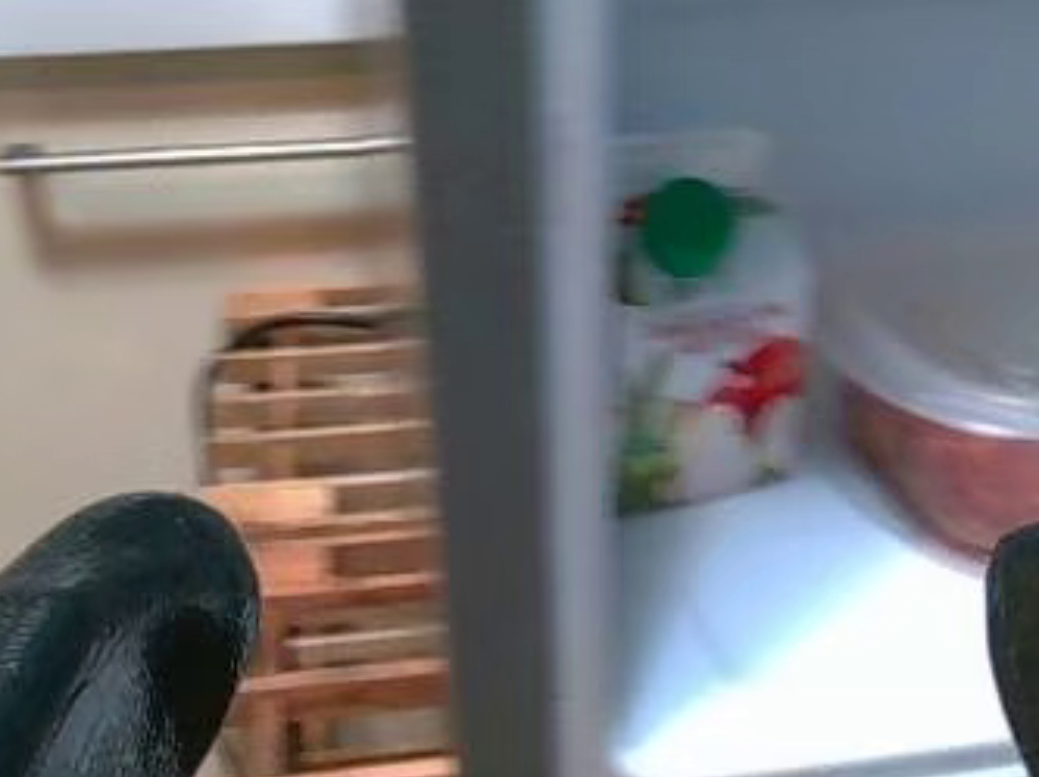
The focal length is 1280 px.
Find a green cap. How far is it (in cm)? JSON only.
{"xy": [691, 216], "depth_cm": 36.2}
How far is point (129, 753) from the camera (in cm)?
7.8
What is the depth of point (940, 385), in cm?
33.8
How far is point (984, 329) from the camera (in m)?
0.365
